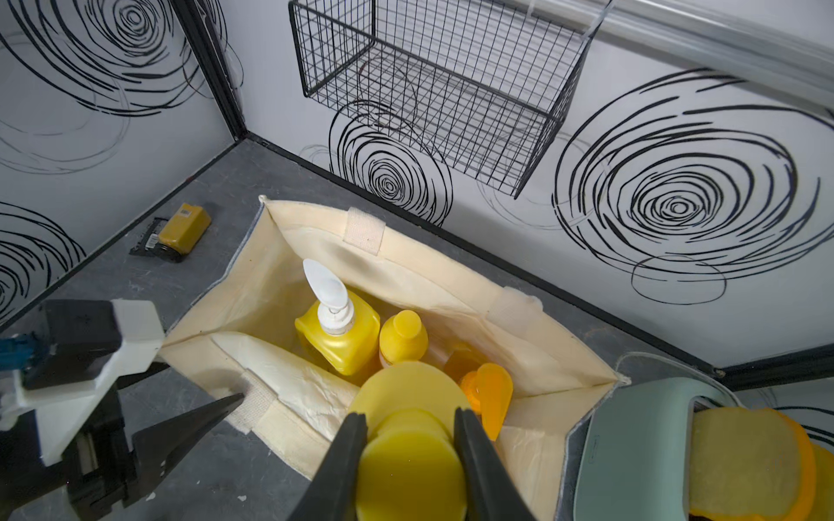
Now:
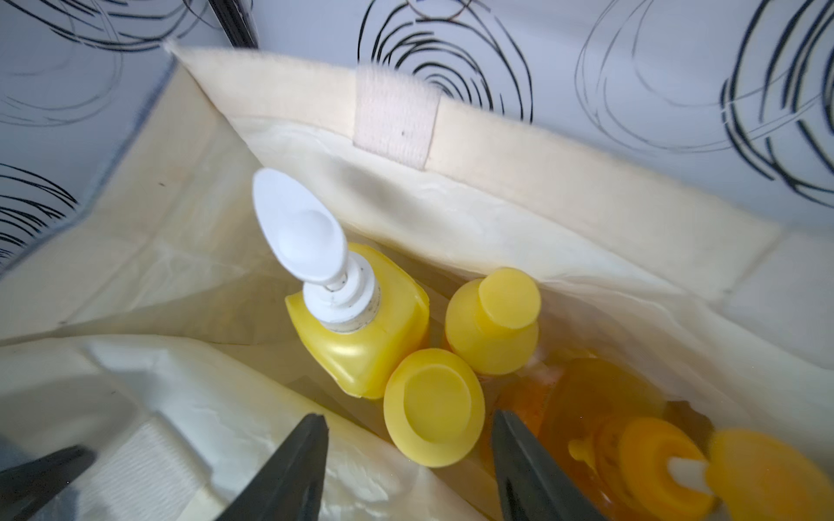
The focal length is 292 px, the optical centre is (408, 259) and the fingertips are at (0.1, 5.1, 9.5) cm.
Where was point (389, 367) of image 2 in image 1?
[358, 354]
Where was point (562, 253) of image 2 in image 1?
[436, 296]
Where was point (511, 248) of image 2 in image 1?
[416, 292]
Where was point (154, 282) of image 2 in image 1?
[237, 308]
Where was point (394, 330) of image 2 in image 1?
[363, 334]
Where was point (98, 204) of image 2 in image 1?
[230, 272]
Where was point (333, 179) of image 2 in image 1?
[330, 253]
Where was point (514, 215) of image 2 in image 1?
[416, 278]
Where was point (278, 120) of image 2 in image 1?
[304, 226]
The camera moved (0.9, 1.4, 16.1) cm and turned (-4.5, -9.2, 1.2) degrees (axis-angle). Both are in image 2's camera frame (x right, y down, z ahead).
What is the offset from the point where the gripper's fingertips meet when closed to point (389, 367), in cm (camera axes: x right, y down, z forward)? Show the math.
Same point in image 1: (358, 354)
Lens distortion: small, but non-square pixels can throw off triangulation
Depth by eye ~ 15.5 cm
Right of the camera ~ -1.0 cm
Down from the camera ~ 5.4 cm
From the fingertips = (right, down, depth) - fingertips = (-1.0, 5.4, 15.5) - (0.1, 5.1, 9.5) = (-1.1, 0.3, 6.0) cm
Would the fingertips close on that exact spot? no
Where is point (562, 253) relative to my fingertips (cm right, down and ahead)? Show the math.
Same point in image 1: (436, 296)
Lens distortion: small
With the camera's turn undone = (436, 296) rotated by (4.5, 9.2, -1.2) degrees = (485, 272)
Shift in x = 485 - 562 = -77 px
Pixels from centre = 485 - 408 = 77 px
Depth = (focal length * move right - pixels from centre * move ahead) / shift = (292 * 0.9 - 77 * 16.1) / (-77) = (262.8 - 1239.7) / (-77) = -976.9 / (-77) = 12.7 cm
Right of the camera = (x - centre x) * depth / focal length = (562 - 408) * 12.7 / 292 = 6.7 cm
Down from the camera = (y - centre y) * depth / focal length = (253 - 259) * 12.7 / 292 = -0.3 cm
From the fingertips = (right, down, depth) - fingertips = (6.7, -0.3, 12.7) - (0.1, 5.1, 9.5) = (6.6, -5.4, 3.2) cm
Would the fingertips close on that exact spot? no
